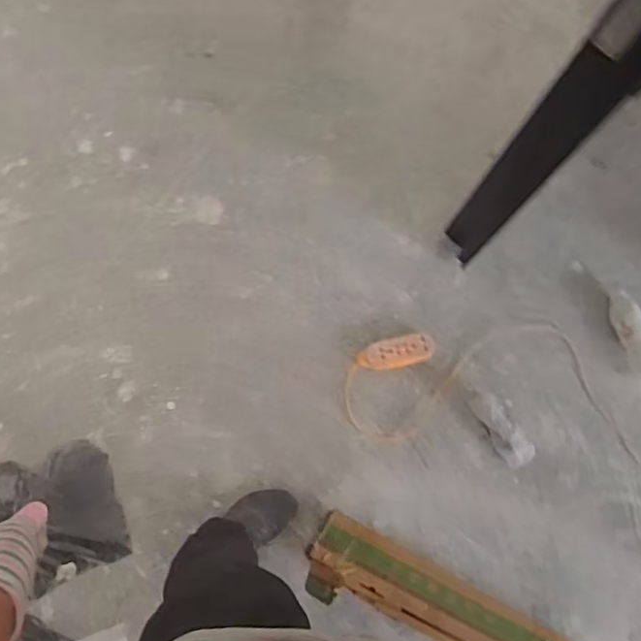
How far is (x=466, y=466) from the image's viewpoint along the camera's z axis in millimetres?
1471

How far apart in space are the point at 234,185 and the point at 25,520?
1.14 metres

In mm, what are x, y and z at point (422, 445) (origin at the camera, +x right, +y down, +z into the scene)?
(231, 290, 1469)

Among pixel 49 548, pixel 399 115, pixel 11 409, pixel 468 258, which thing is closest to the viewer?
pixel 49 548

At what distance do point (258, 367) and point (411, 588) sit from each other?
594mm

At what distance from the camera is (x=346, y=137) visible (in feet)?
5.18

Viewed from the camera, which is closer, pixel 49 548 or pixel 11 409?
pixel 49 548

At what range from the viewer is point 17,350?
4.603ft

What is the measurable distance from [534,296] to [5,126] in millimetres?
1337

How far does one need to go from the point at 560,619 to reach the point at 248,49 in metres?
1.52

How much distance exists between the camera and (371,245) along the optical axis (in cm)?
154.6

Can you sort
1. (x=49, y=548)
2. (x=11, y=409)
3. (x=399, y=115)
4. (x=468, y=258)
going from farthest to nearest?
(x=399, y=115), (x=468, y=258), (x=11, y=409), (x=49, y=548)

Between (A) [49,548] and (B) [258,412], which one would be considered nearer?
(A) [49,548]

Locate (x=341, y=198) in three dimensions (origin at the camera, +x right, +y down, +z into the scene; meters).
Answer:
(0.046, -0.283, 1.568)

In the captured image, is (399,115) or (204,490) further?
(399,115)

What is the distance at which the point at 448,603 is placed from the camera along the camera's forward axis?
1.32 meters

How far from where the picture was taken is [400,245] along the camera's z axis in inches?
61.38

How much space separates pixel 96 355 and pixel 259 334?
379 millimetres

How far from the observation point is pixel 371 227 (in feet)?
5.12

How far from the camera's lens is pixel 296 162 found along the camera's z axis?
1.59 m

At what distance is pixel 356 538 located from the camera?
1.32 m

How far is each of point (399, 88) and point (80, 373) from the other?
1058mm

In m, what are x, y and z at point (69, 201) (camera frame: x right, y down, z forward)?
(-0.606, -0.284, 1.533)
